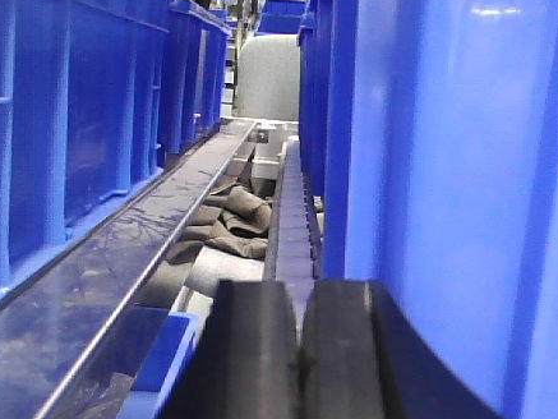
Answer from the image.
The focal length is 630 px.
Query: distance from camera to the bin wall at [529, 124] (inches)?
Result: Roughly 6 in.
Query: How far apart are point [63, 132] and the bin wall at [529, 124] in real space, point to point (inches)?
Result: Roughly 9 in.
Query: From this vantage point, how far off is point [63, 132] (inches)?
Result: Roughly 13 in.
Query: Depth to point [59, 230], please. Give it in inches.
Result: Roughly 13 in.
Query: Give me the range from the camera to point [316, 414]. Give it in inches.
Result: Roughly 3 in.
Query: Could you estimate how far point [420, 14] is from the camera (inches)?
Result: Roughly 6 in.
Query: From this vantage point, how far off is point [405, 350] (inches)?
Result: Roughly 4 in.
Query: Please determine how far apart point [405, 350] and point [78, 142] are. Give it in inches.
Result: Roughly 12 in.
